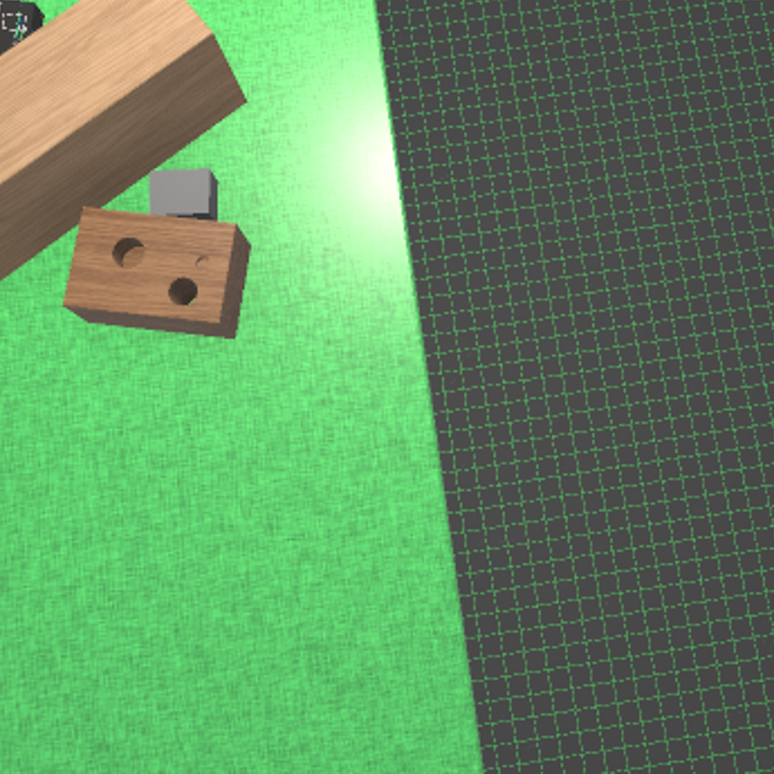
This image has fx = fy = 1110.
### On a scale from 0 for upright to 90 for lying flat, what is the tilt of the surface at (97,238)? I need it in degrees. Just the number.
90

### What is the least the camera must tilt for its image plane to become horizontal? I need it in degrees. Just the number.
11

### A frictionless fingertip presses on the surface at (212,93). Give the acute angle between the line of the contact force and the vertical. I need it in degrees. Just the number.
90

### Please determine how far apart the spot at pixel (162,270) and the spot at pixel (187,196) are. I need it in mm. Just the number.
67

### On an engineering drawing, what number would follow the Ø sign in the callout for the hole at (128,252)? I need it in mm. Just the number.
22

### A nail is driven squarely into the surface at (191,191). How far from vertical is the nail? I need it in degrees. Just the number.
0

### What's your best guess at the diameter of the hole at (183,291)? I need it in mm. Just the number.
20

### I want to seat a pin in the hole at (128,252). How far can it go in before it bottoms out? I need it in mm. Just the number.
21

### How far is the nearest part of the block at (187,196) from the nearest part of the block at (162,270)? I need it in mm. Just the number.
6

